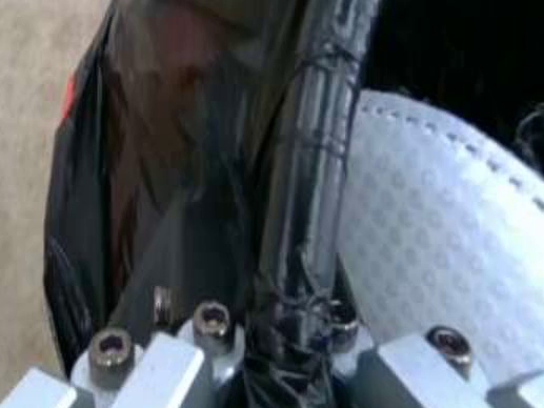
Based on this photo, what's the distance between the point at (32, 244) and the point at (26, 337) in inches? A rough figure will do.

Approximately 3 inches.

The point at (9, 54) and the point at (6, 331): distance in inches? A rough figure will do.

Approximately 10 inches.

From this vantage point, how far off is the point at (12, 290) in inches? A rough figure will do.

Approximately 18 inches.

